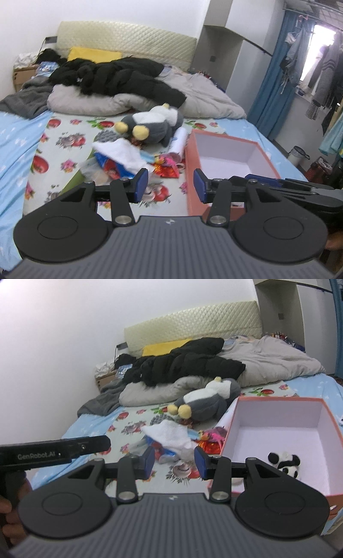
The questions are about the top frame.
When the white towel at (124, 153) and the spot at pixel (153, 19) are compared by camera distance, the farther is the spot at pixel (153, 19).
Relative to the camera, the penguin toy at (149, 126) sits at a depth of 56.3cm.
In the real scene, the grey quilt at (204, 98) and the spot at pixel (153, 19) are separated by 143.5cm, point to point.
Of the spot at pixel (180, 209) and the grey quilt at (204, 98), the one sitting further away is the grey quilt at (204, 98).
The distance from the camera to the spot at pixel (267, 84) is 218.3cm.
